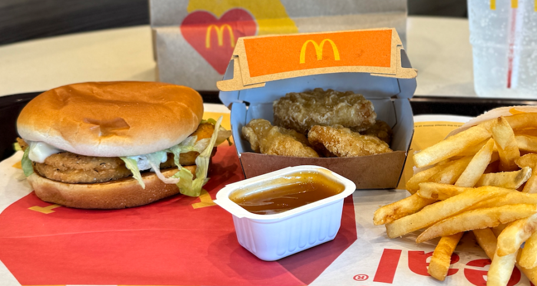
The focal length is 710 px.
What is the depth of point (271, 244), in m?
0.338
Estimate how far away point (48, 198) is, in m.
0.401
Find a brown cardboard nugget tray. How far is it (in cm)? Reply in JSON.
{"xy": [322, 71], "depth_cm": 40.2}
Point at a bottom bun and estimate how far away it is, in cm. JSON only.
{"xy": [105, 191], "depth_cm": 38.9}
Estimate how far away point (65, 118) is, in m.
0.385
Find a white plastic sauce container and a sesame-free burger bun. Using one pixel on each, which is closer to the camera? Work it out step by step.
White plastic sauce container: at (286, 222), depth ≈ 33.8 cm
Sesame-free burger bun: at (112, 117), depth ≈ 38.6 cm
Compare the depths: 33.8 < 38.6
Answer: white plastic sauce container
